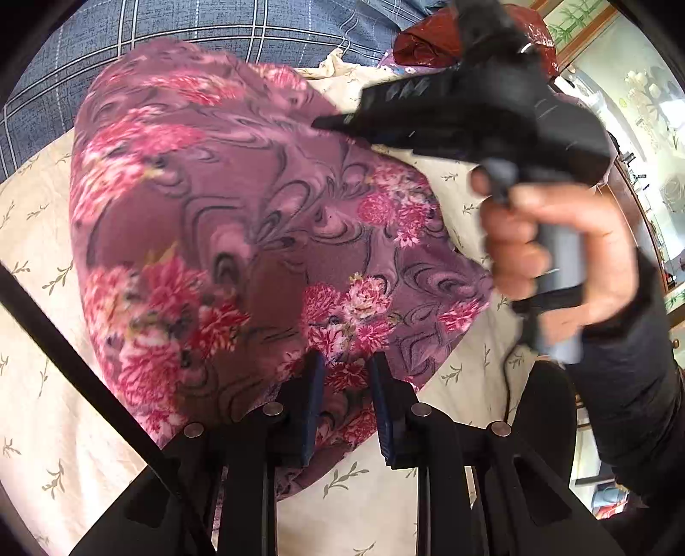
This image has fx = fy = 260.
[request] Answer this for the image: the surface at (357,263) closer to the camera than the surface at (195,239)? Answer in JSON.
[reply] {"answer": false}
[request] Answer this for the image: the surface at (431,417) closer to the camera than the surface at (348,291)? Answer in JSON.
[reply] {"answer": true}
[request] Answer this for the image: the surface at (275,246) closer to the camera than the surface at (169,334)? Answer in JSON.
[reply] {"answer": false}
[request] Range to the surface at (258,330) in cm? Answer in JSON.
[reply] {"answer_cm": 10.1}
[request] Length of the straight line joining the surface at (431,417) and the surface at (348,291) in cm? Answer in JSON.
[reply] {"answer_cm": 6.8}
